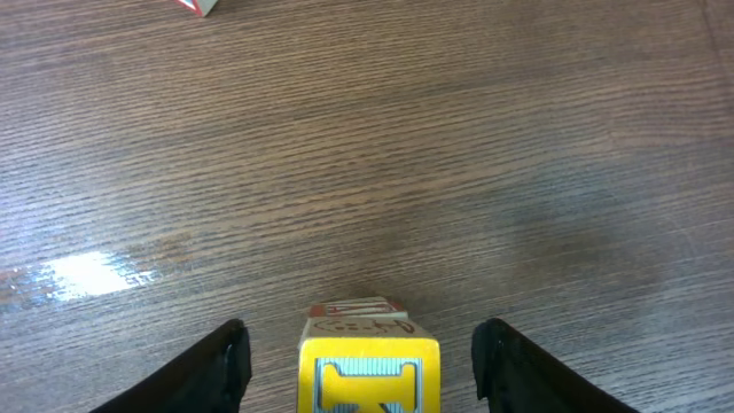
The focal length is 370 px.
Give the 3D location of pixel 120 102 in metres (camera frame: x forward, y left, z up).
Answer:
(0.169, 0.113, 0.048)

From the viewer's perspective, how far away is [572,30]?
0.197m

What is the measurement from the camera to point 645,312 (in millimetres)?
180

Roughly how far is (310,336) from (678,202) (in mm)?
206

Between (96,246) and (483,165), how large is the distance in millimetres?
179

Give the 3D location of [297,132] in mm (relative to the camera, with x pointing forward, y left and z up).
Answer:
(175, 33, 35)

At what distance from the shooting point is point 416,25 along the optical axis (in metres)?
0.188

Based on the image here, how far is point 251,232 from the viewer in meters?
0.167

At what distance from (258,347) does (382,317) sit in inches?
3.10

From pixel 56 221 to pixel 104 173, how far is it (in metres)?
0.028

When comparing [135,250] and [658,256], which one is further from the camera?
[658,256]

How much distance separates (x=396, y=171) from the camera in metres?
0.177

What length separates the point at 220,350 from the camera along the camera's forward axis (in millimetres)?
78

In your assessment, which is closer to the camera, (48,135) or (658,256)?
(48,135)

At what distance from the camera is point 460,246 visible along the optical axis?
0.576 feet

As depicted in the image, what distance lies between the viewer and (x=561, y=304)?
177 millimetres

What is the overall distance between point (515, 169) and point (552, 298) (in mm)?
65

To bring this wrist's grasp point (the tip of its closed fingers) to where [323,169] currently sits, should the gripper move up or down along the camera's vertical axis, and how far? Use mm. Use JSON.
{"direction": "up", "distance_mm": 52}

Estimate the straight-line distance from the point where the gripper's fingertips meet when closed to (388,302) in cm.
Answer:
5.6

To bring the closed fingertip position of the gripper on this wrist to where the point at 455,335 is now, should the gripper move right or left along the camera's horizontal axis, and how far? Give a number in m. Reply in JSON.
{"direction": "right", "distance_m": 0.041}

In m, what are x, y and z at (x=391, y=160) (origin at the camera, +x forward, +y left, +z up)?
(0.178, -0.012, 0.023)

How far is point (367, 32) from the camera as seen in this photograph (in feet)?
0.608

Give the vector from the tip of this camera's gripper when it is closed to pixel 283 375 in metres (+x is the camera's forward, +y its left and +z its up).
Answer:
(0.065, 0.035, -0.039)

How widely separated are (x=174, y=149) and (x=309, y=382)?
5.28 inches

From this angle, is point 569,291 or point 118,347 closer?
point 118,347
